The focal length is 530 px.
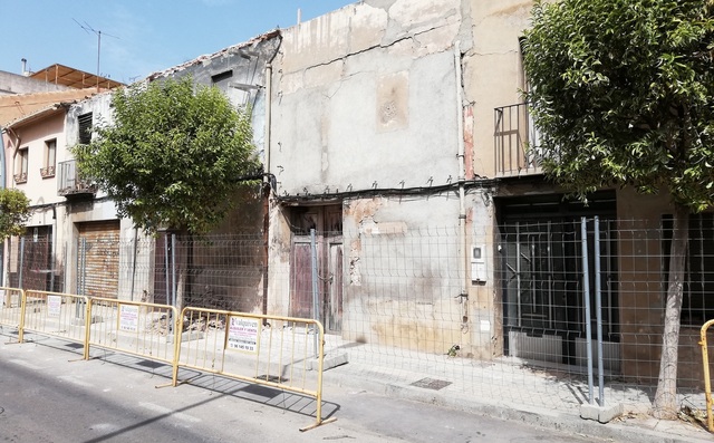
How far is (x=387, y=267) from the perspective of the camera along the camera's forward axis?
9.94 m

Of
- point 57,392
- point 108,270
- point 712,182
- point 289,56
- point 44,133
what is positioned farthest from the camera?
point 44,133

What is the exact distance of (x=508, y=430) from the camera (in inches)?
218

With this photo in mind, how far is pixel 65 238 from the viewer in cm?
1772

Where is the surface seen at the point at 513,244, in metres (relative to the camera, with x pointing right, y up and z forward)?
(2.60, -0.39, 8.73)

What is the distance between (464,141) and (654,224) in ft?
10.4

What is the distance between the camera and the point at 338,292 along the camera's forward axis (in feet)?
36.7

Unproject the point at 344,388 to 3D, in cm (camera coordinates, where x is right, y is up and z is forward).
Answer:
(-18, -234, 737)

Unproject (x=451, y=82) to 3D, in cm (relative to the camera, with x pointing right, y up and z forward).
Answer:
(165, 244, 920)

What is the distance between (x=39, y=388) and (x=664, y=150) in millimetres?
8180

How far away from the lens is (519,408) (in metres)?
5.84

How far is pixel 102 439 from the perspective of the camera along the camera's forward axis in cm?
521

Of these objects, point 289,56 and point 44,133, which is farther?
point 44,133

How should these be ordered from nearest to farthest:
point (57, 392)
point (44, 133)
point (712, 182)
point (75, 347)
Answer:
1. point (712, 182)
2. point (57, 392)
3. point (75, 347)
4. point (44, 133)

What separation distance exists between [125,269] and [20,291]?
4.19 m

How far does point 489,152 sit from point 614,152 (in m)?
3.34

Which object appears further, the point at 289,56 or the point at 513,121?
the point at 289,56

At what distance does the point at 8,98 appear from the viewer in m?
21.4

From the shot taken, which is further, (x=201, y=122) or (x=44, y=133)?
(x=44, y=133)

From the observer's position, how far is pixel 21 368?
846 centimetres

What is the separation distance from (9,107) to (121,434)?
21.3 meters

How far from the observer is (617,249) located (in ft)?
24.8

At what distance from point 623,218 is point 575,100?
250 cm
